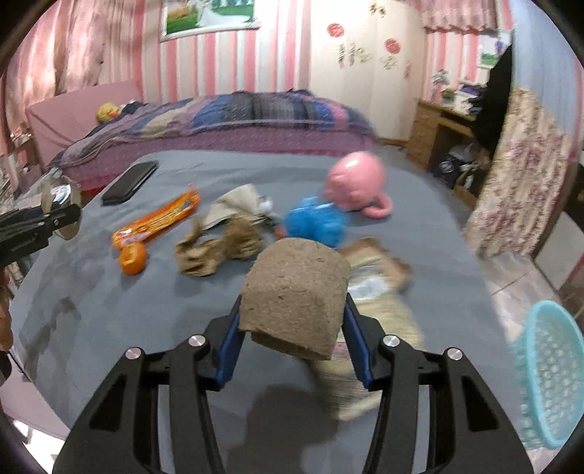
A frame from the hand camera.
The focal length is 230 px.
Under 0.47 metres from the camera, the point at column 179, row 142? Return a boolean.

false

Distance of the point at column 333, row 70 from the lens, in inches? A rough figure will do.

77 inches

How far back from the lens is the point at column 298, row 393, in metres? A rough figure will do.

0.14 metres

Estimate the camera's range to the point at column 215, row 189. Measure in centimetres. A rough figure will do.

35 centimetres

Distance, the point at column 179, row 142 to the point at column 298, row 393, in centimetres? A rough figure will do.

122 centimetres

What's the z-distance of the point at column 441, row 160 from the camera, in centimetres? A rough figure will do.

178 centimetres

